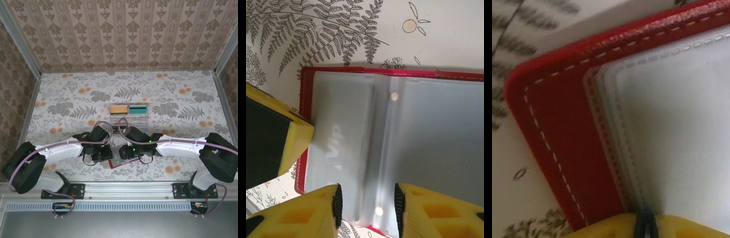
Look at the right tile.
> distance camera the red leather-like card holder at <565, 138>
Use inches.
Depth: 3.1 inches.
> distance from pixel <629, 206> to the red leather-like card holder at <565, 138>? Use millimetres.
25 millimetres or so.
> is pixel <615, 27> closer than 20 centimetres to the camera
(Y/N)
Y.
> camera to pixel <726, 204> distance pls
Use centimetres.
I'd estimate 10.2 centimetres.
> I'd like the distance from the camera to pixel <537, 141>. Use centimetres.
Estimated at 7.8 centimetres.
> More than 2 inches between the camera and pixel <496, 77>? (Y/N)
Y.
